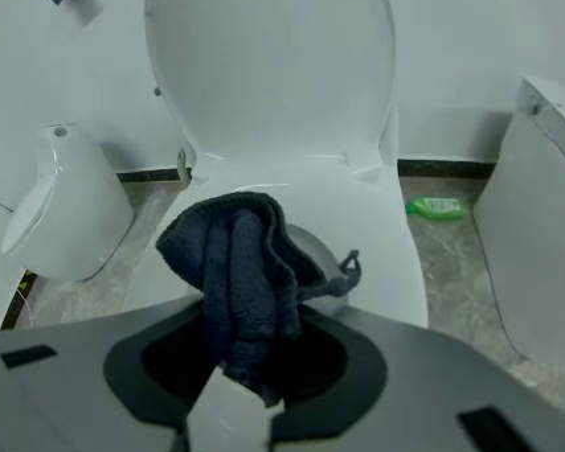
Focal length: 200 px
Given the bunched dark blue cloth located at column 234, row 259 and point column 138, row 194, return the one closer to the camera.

The bunched dark blue cloth located at column 234, row 259 is nearer the lens.

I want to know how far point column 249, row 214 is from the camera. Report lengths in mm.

99 millimeters or so.

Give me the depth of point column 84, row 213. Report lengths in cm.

Around 57.6 centimeters.

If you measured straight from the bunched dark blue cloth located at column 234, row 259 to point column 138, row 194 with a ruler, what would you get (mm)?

1241 millimeters

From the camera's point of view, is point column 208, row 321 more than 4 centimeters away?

Yes

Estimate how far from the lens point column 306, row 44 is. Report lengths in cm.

Estimated at 19.6 centimeters.

